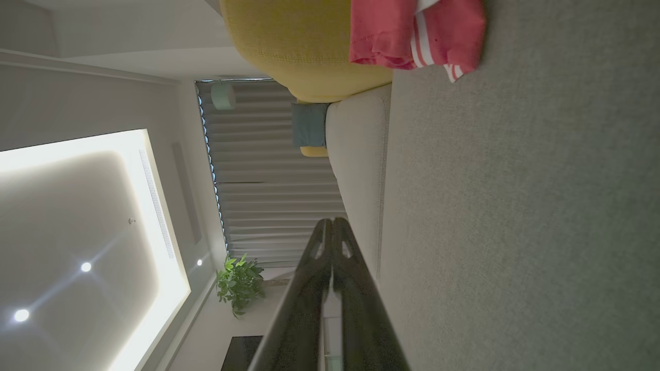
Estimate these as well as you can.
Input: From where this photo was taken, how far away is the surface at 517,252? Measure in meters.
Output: I'd say 0.14 meters.
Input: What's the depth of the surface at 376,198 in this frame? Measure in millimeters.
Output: It's 660 millimeters away.
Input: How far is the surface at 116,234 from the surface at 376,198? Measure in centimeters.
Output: It comes to 251 centimeters.
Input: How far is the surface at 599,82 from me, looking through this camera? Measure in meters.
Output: Its depth is about 0.10 meters.
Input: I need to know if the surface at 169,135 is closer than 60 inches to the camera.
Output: nope
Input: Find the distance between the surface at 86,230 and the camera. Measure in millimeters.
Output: Approximately 1842 millimeters.
